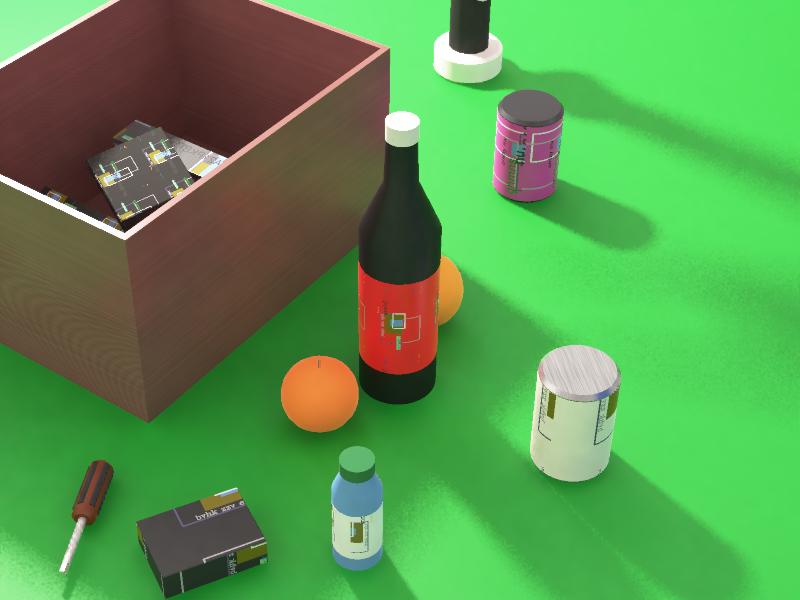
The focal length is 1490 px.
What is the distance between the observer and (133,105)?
5.541 feet

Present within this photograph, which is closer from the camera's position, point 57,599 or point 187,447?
point 57,599

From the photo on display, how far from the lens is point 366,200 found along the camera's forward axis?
5.298 ft

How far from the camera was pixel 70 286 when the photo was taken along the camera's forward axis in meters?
1.37

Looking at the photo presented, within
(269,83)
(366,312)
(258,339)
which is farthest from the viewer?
(269,83)

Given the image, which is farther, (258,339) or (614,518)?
(258,339)

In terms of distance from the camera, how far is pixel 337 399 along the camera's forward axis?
1373 mm

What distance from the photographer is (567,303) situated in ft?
5.14

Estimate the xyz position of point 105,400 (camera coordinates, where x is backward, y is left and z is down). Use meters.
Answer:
(-1.442, 0.285, 0.097)

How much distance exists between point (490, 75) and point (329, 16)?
0.875ft

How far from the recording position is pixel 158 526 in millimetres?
1282

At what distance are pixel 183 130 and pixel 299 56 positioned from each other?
0.24 metres

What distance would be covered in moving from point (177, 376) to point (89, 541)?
19.5cm

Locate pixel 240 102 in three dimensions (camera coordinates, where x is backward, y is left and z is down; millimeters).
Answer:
(-1703, 182, -226)

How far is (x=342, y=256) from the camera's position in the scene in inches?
63.67

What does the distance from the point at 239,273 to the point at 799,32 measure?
95.4 cm

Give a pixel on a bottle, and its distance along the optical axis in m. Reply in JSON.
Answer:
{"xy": [357, 510], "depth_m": 1.236}

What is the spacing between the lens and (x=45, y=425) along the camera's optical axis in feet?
4.64
